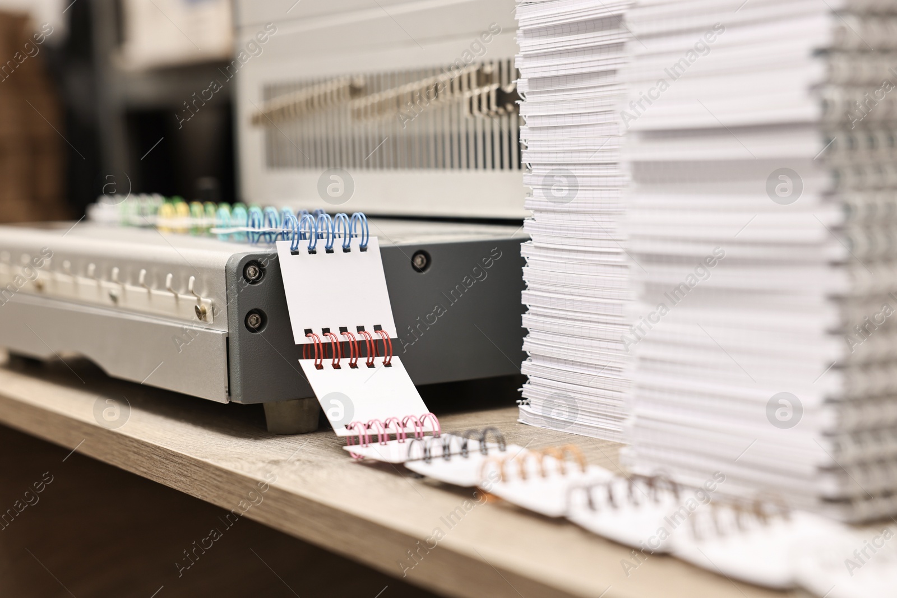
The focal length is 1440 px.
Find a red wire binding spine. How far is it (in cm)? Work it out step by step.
Position in the image: (387, 430)
Endpoints: (346, 437), (439, 421)
Span in the image = sqrt((439 - 346)**2 + (437 - 421)**2) = 94 px
Actual span ~ 4.2 cm
Distance = focal length * actual span / span in the image = 1440 * 4.2 / 94 = 64.3 cm
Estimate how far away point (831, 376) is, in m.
0.530
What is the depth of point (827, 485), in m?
0.530
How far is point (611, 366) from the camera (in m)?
0.666
